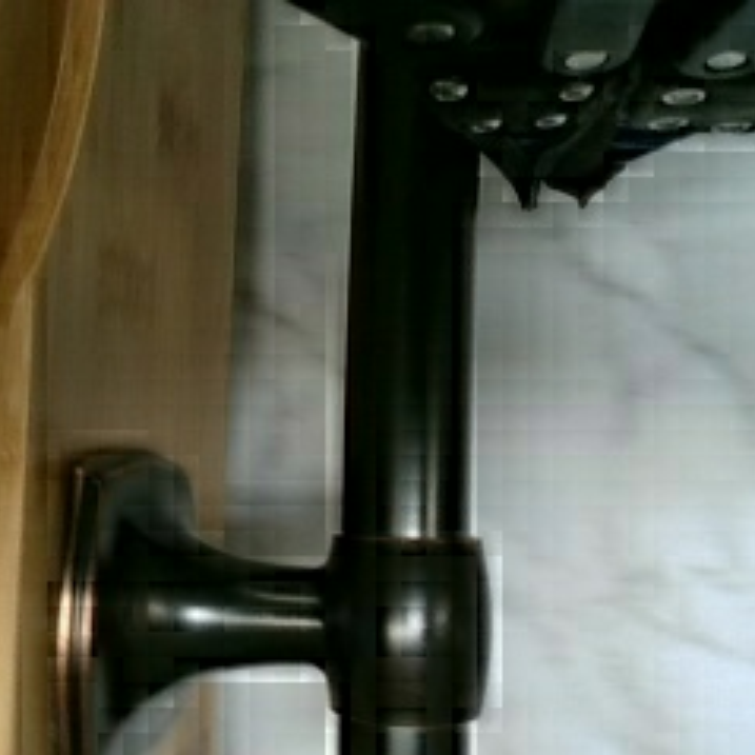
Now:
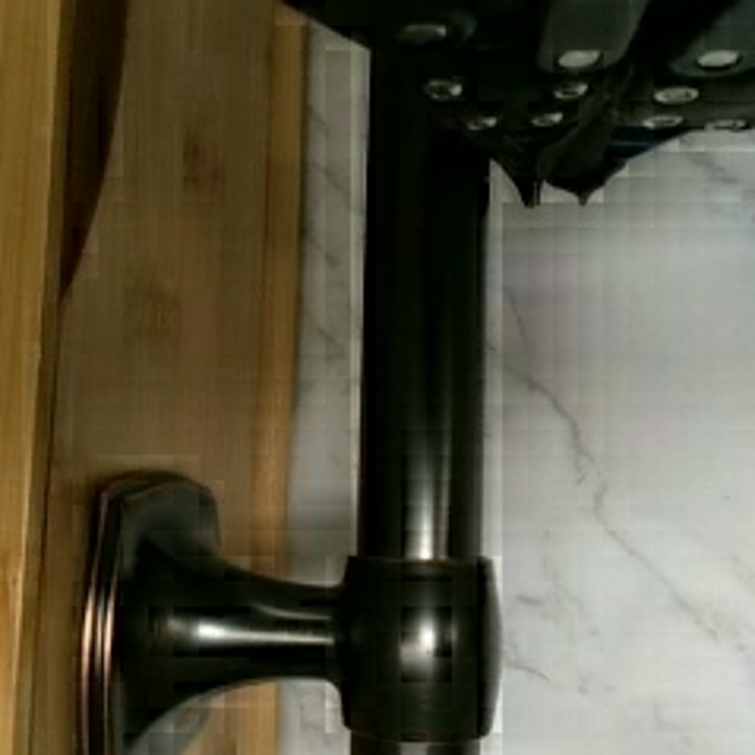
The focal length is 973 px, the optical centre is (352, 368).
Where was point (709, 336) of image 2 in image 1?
[509, 329]
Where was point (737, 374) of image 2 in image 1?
[534, 366]
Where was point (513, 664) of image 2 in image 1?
hidden
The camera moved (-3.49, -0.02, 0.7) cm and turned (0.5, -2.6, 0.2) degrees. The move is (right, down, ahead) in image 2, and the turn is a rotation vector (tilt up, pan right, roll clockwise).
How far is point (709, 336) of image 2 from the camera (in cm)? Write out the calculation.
In image 1: (509, 329)
Lens distortion: small
Corrected for the turn = (509, 329) rotated by (-0.5, 2.6, -0.2) degrees = (554, 337)
Parallax in x = 554 - 709 = -155 px
Pixels from centre = 554 - 352 = 202 px
Depth = (focal length * move right - pixels from centre * move ahead) / parallax = (973 * (-3.49) - 202 * 0.7) / (-155) = (-3395.77 - 141.4) / (-155) = -3537.17 / (-155) = 22.8 cm
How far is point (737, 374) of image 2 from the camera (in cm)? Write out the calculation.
In image 1: (534, 366)
Lens distortion: small
Corrected for the turn = (534, 366) rotated by (-0.5, 2.6, -0.2) degrees = (580, 374)
Parallax in x = 580 - 737 = -157 px
Pixels from centre = 580 - 352 = 228 px
Depth = (focal length * move right - pixels from centre * move ahead) / parallax = (973 * (-3.49) - 228 * 0.7) / (-157) = (-3395.77 - 159.6) / (-157) = -3555.37 / (-157) = 22.6 cm
